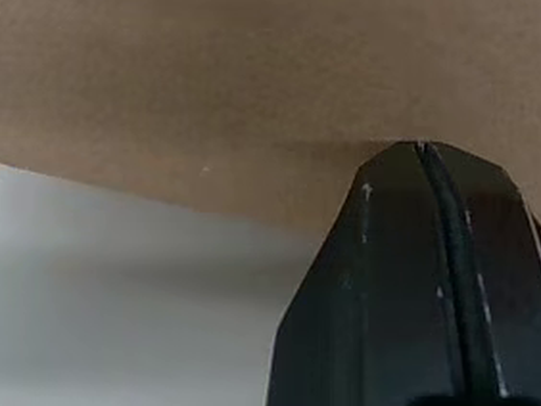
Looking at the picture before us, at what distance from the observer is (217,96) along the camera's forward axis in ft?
0.304

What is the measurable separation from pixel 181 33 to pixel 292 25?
0.042 ft

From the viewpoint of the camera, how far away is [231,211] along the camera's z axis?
0.330 ft

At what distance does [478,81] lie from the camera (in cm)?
8.9

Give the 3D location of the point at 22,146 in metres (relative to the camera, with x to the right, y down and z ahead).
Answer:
(-0.031, -0.007, 0.099)

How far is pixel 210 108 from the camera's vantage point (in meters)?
0.094

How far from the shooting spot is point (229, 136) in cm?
9.5

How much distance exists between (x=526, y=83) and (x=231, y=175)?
0.127 feet

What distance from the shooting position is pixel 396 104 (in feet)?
0.298

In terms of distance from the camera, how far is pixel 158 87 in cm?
9.2

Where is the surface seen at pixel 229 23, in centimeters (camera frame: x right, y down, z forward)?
(-0.5, -2.1, 8.8)

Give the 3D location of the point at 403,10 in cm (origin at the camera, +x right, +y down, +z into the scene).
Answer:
(1.5, -2.2, 8.5)

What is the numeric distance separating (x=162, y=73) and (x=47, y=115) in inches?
0.62

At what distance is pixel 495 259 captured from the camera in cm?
6.7

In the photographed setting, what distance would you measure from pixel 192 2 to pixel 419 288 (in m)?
0.043

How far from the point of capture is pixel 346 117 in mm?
93
